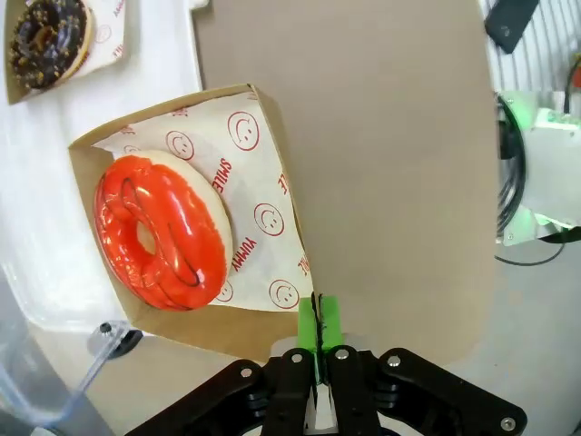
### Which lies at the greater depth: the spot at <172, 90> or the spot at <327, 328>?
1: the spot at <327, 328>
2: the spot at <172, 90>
2

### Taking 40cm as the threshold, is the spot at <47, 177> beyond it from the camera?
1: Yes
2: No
2

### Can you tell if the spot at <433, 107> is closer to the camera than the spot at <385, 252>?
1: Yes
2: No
1

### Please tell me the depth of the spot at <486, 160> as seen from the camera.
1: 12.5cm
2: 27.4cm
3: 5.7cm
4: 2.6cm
2

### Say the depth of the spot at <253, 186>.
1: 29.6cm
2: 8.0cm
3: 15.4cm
3

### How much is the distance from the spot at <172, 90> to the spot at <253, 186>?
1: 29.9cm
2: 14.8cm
2

